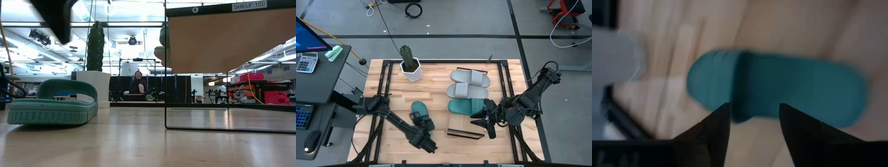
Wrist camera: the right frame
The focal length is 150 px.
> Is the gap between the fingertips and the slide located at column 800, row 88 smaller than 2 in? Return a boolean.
False
